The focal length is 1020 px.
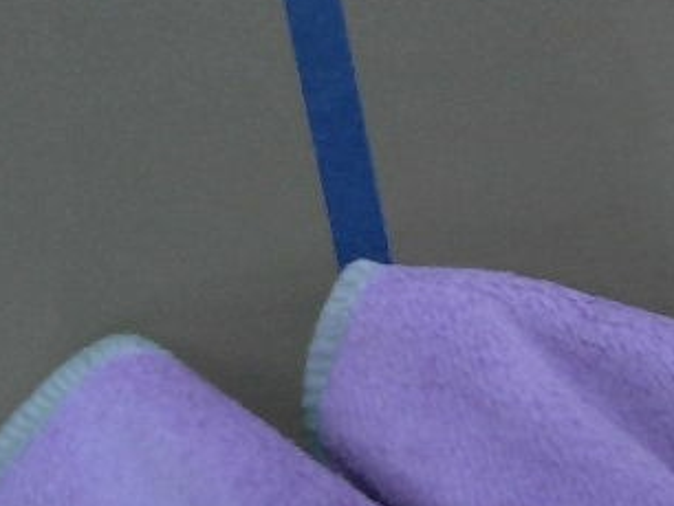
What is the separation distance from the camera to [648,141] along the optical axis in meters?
0.186

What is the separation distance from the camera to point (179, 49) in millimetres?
186

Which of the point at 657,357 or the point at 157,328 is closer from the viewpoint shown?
the point at 657,357

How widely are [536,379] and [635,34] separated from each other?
0.215ft

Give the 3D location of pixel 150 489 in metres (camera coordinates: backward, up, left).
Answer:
(-0.182, -0.041, 0.032)

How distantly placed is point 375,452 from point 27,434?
0.067 metres

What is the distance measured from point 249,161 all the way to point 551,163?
0.056m

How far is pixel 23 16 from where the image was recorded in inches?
7.31

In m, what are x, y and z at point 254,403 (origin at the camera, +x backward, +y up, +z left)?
(-0.202, -0.029, 0.016)

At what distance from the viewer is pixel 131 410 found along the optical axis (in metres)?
0.186

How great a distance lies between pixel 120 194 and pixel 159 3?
0.119 ft

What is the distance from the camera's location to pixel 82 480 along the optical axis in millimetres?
193

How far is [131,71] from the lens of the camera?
0.187 m

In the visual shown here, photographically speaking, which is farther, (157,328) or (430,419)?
(157,328)

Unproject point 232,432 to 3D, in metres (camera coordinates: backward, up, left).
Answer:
(-0.178, -0.031, 0.018)

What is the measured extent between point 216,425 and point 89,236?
0.045m

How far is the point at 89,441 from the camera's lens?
0.626 feet

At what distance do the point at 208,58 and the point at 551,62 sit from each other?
0.206ft

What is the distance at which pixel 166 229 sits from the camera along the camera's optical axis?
0.194 m

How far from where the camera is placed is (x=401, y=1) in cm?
18.2
